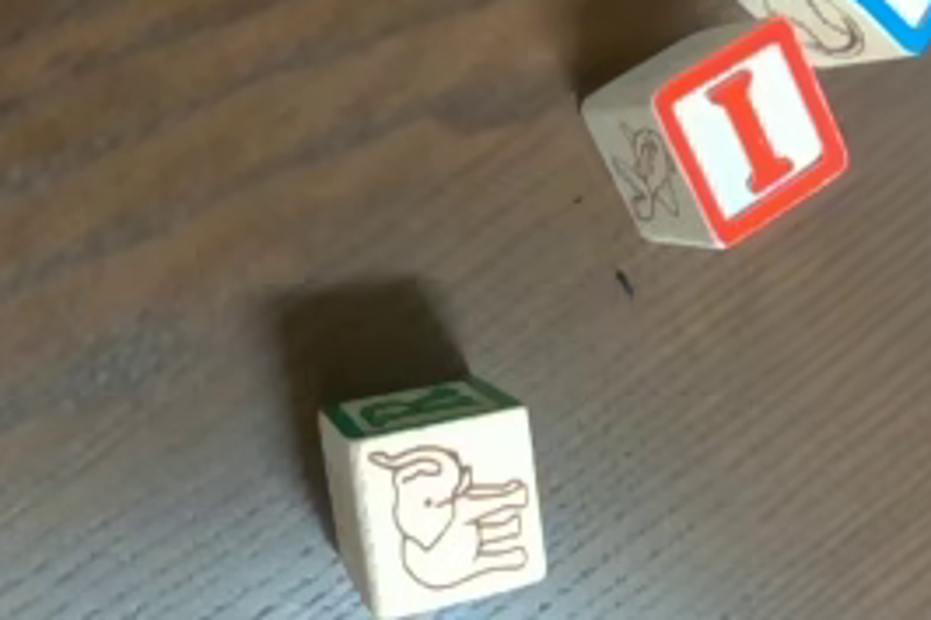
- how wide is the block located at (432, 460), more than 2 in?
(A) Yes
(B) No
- (B) No
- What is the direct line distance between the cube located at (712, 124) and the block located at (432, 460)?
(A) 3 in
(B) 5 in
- (A) 3 in
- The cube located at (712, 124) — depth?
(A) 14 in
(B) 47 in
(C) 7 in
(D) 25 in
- (C) 7 in
